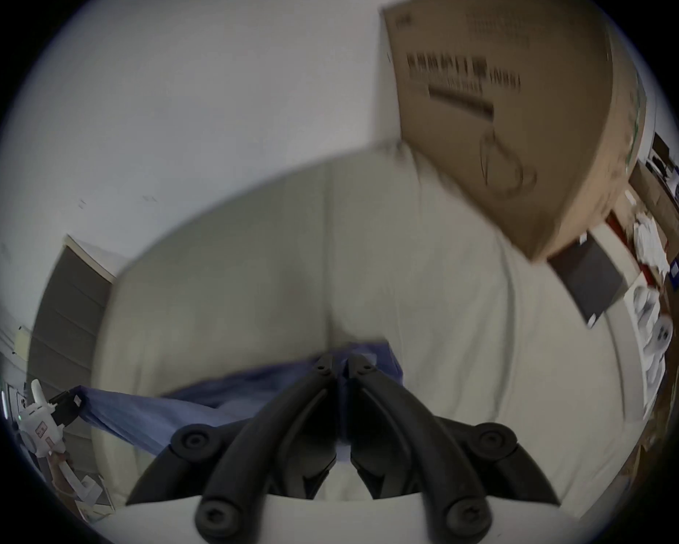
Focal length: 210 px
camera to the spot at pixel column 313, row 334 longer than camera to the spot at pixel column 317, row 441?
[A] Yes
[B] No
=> A
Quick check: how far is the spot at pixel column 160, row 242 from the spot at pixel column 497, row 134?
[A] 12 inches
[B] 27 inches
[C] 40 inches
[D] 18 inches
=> C
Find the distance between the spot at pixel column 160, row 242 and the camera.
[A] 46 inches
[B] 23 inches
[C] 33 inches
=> B
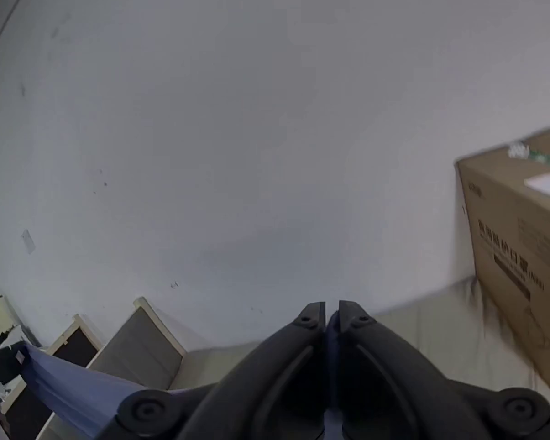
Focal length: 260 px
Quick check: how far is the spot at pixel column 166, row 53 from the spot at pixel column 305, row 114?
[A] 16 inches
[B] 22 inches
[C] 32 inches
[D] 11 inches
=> B
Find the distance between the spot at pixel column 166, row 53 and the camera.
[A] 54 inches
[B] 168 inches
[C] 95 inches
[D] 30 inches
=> D
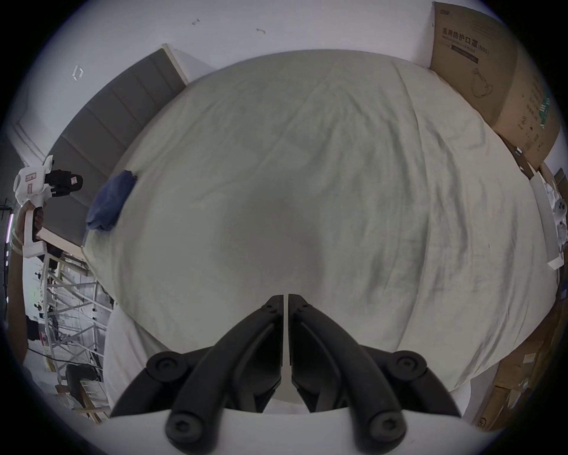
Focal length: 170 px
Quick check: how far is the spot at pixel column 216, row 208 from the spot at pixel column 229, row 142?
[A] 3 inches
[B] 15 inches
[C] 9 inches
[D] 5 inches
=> D
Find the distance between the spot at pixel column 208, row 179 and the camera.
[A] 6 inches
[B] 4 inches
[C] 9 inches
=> C
